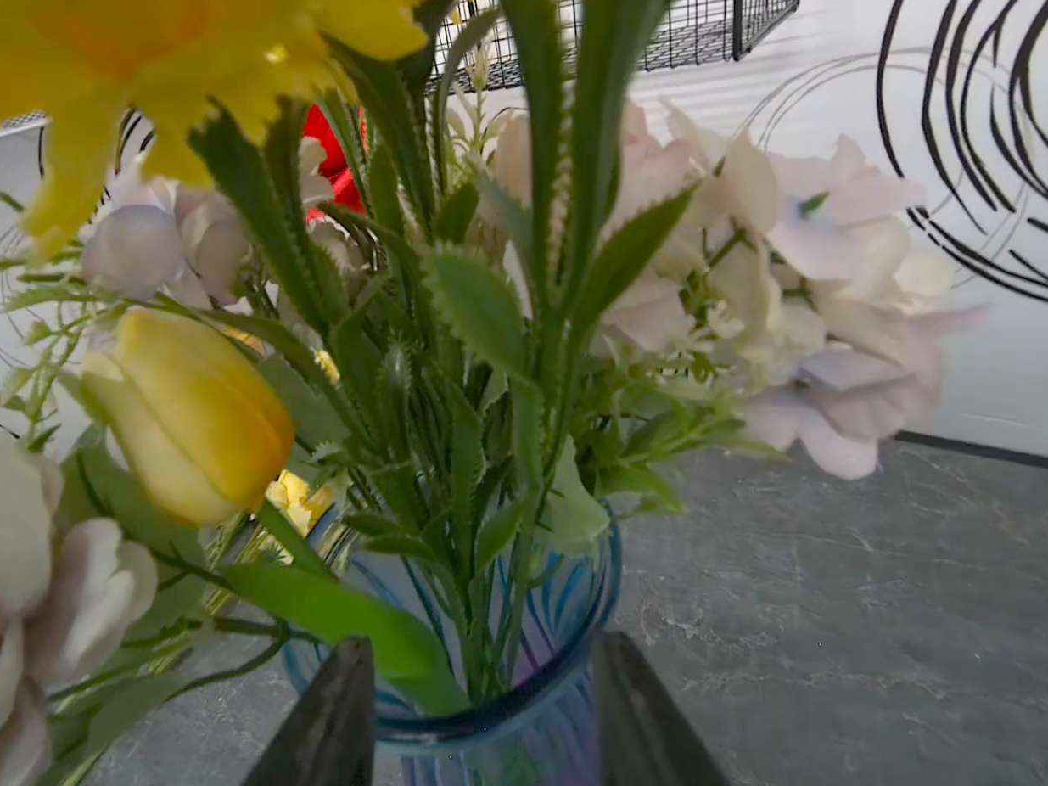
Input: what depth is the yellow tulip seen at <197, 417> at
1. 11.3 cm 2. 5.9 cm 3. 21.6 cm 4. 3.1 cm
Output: 1
